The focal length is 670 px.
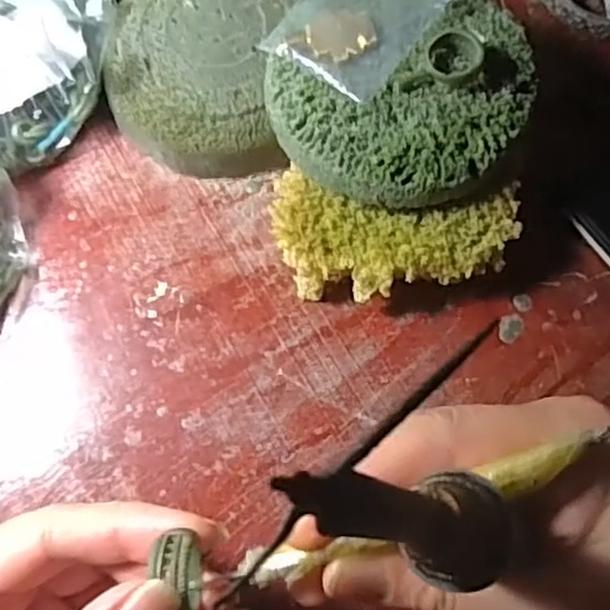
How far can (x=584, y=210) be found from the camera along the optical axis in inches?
11.89

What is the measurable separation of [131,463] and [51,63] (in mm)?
171

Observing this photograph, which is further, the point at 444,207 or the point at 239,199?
the point at 239,199

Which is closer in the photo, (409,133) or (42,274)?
(409,133)

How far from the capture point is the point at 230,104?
0.918 feet

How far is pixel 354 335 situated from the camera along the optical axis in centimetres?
28.6

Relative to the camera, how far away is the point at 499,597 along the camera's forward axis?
0.171 meters

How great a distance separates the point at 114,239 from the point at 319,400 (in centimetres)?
11.6

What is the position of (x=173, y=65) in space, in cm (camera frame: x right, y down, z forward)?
(-5.7, -10.4, 28.3)

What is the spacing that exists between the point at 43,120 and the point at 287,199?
118mm

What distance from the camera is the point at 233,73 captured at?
11.17 inches

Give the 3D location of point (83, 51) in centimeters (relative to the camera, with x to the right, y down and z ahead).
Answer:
(-9.8, -11.2, 28.9)

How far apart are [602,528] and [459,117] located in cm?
14.8

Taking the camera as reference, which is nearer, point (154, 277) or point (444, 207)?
point (444, 207)

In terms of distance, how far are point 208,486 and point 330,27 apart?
7.31 inches

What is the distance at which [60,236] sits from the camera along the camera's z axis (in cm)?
29.7

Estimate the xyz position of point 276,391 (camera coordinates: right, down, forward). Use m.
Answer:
(-0.012, 0.035, 0.278)

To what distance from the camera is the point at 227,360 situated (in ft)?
0.924

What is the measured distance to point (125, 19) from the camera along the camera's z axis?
0.956ft

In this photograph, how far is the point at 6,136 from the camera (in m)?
0.289

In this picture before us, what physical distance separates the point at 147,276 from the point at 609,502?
0.199 meters
